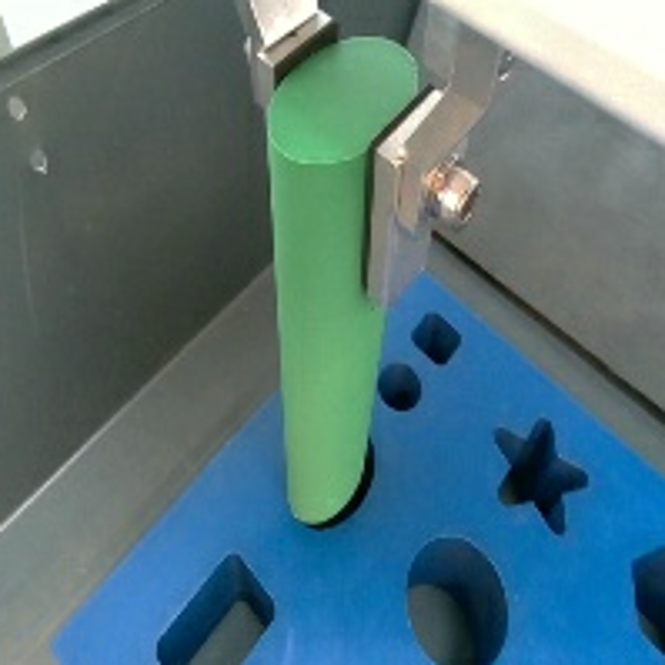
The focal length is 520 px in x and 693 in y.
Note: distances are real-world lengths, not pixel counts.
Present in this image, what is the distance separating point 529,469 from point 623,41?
0.767ft

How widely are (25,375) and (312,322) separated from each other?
18.8cm

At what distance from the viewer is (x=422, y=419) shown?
0.26m

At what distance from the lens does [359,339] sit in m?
0.14

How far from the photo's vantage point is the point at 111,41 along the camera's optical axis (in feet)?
0.76

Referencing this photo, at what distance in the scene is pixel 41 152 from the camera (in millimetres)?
225

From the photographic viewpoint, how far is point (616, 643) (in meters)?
0.21

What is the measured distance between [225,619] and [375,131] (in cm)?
20.3

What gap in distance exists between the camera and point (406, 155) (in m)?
0.11

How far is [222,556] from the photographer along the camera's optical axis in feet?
0.71

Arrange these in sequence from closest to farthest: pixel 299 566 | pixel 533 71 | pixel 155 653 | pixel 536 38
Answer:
pixel 536 38, pixel 155 653, pixel 299 566, pixel 533 71

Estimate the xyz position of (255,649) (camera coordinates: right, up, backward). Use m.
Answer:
(-0.030, -0.093, -0.201)

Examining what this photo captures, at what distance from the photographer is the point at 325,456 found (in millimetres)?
177

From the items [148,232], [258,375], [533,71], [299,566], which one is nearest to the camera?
[299,566]

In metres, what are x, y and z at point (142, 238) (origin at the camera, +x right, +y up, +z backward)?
(-0.103, 0.038, -0.279)

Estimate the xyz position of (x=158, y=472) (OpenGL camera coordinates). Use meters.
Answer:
(-0.097, -0.059, -0.287)

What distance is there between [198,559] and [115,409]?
117 millimetres

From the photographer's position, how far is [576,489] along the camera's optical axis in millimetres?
255

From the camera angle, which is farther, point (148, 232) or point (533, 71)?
point (533, 71)

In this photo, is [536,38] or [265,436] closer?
[536,38]

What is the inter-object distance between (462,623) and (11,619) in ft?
0.72

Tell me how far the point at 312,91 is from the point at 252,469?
152mm
